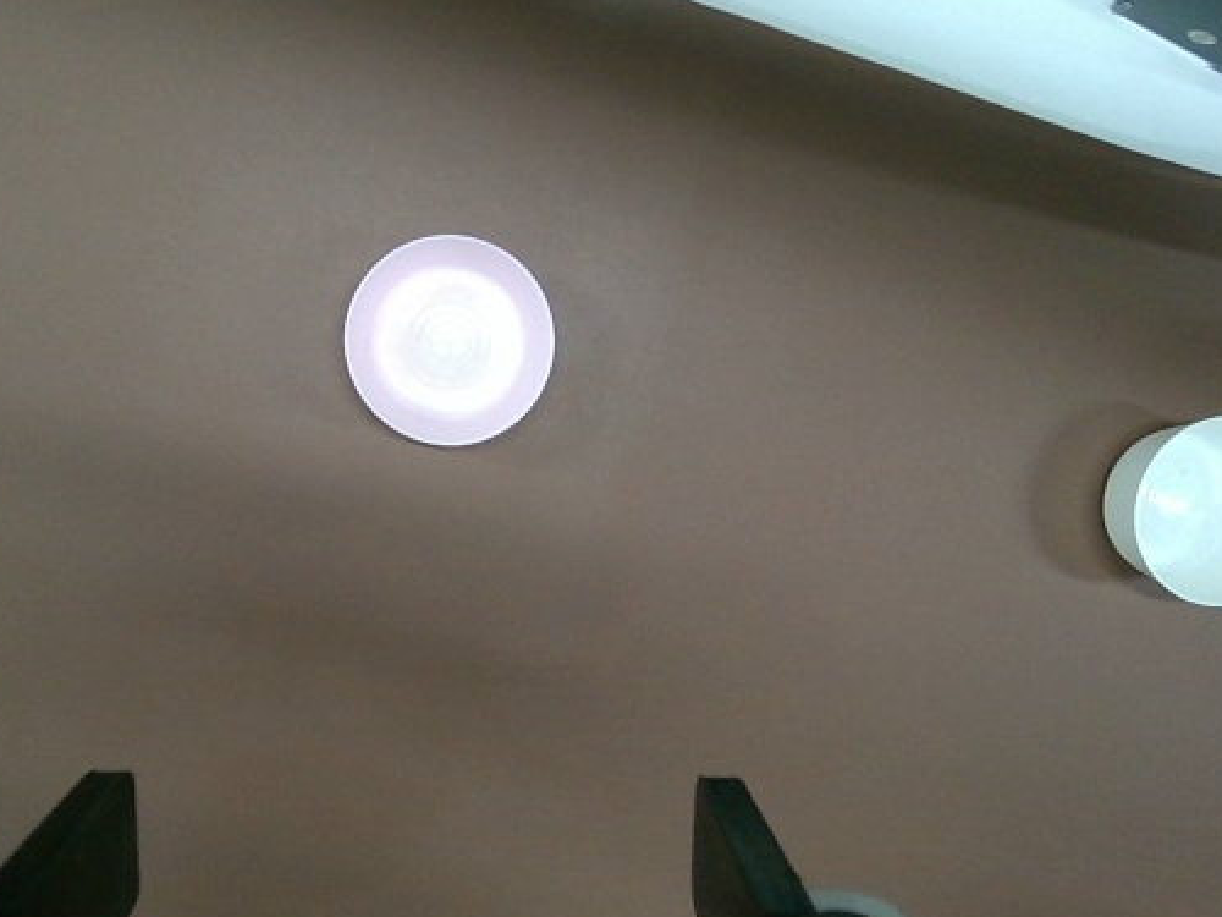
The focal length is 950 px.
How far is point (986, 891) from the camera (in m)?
0.628
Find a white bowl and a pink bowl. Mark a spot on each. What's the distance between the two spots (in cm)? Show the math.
White bowl: pixel (1186, 512), depth ≈ 60.1 cm
Pink bowl: pixel (448, 338), depth ≈ 57.7 cm
Gap in the image plane ≈ 48.4 cm
Depth gap = 60.1 - 57.7 = 2.4 cm
Distance = sqrt(gap in the image plane^2 + depth gap^2) = sqrt(48.4^2 + 2.4^2) = 48.5 cm
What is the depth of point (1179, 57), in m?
0.601
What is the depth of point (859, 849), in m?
0.620
